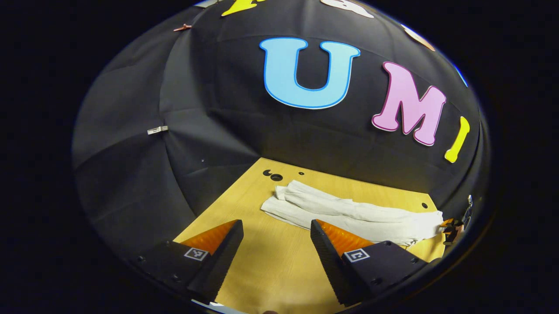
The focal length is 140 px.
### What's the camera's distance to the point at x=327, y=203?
482 mm

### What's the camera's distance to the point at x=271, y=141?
638 mm

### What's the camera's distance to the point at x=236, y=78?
451 mm

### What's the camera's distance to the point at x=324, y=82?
374 mm

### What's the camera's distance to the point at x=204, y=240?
90 mm

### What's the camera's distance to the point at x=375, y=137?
432 mm

